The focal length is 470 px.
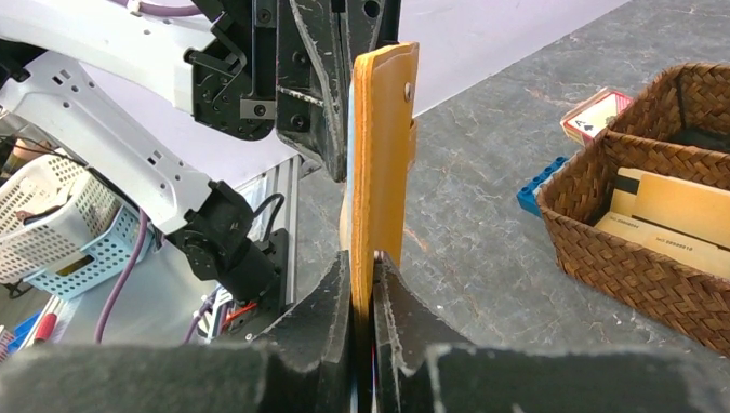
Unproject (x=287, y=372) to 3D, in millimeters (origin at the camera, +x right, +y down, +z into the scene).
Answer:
(-7, 15, 41)

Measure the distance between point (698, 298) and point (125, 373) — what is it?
1.069 ft

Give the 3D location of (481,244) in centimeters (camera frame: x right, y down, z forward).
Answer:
(11.7, 3.8, 46.7)

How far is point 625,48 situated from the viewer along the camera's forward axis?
1.912 ft

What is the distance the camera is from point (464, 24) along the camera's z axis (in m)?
0.73

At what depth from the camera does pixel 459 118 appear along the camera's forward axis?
660 millimetres

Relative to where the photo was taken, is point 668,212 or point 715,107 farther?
point 715,107

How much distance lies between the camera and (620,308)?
1.148 ft

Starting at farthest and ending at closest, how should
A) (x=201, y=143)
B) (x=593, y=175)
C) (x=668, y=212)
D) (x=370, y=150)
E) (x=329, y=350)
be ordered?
(x=201, y=143), (x=593, y=175), (x=668, y=212), (x=370, y=150), (x=329, y=350)

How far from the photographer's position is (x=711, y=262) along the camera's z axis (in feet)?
1.05

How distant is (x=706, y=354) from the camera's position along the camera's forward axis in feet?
0.98

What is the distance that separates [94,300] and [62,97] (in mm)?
520

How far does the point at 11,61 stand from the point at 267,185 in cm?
45.1

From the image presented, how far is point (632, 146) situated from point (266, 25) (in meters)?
0.29

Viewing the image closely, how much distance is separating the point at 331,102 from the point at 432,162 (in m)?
0.44

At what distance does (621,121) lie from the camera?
386mm

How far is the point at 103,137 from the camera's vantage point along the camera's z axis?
17.22 inches

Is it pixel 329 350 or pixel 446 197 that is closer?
pixel 329 350

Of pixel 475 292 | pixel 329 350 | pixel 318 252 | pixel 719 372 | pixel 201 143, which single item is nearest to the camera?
pixel 329 350

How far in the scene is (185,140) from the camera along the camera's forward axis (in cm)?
80.4

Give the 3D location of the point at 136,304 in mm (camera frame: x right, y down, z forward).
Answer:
(-358, 154, 733)

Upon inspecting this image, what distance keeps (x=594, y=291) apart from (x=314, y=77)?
0.944ft

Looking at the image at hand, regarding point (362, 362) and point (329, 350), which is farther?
point (362, 362)
